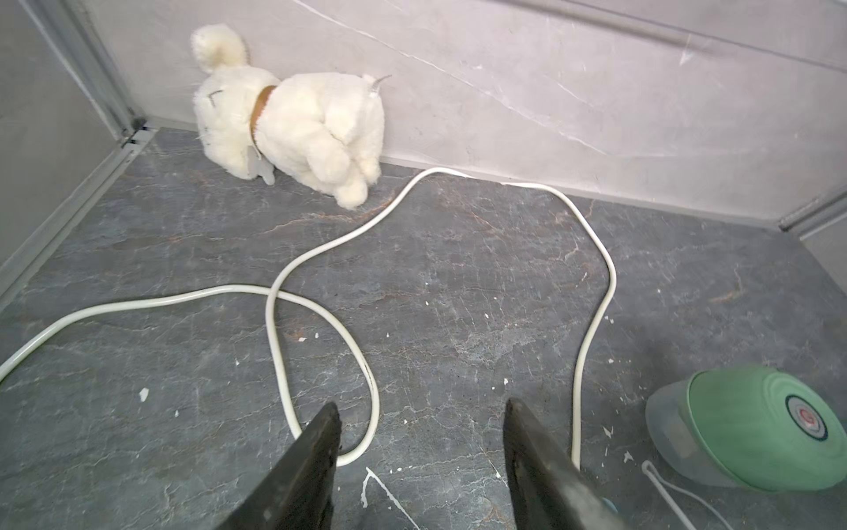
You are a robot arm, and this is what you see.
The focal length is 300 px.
Q: Measure the gap from the fingertips to the mint grinder at column 755, row 427. Measure in m. Number only.
A: 0.30
